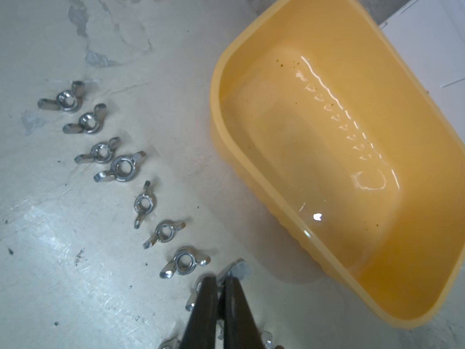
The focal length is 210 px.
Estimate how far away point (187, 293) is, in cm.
18.4
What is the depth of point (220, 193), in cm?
20.2
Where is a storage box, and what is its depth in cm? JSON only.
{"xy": [247, 168], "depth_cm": 13.9}
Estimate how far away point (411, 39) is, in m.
0.208
